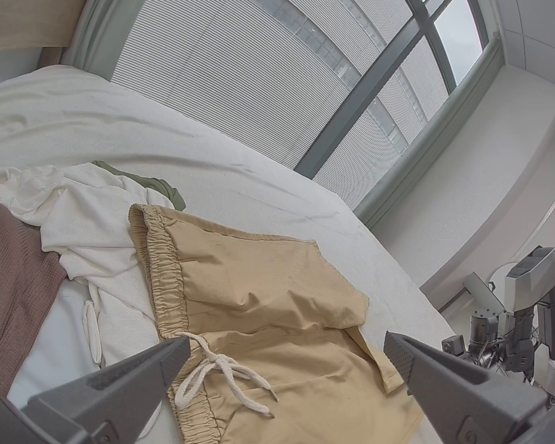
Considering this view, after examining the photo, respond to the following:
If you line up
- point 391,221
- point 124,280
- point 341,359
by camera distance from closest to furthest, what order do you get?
point 124,280, point 341,359, point 391,221

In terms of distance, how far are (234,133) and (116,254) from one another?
120.1 cm

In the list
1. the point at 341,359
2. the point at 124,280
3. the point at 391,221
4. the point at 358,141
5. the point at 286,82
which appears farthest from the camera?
the point at 391,221

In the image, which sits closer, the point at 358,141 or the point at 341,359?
the point at 341,359

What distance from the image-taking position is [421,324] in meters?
0.597

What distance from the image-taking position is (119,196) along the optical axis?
21.7 centimetres

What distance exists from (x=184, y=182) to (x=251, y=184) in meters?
0.253

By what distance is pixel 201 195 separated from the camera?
434 millimetres

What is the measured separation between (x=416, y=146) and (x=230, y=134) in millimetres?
1569

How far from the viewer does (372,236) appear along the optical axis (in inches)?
49.34

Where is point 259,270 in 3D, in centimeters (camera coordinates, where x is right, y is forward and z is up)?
(-3.1, 35.2, -8.4)

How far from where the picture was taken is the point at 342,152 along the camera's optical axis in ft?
4.949

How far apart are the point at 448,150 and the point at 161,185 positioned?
7.956 feet

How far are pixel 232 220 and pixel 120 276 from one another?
0.283 m

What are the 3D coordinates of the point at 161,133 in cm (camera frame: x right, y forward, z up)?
(-34.8, 55.7, 26.6)

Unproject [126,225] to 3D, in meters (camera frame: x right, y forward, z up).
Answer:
(-0.160, 0.193, -0.001)

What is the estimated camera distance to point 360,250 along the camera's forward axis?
2.723 ft

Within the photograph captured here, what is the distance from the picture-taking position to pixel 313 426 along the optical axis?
0.574 feet

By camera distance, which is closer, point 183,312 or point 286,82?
point 183,312

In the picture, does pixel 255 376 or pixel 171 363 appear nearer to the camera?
pixel 171 363

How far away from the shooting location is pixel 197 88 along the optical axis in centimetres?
97.6

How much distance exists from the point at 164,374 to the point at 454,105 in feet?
7.898

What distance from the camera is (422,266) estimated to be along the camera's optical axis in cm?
168.1
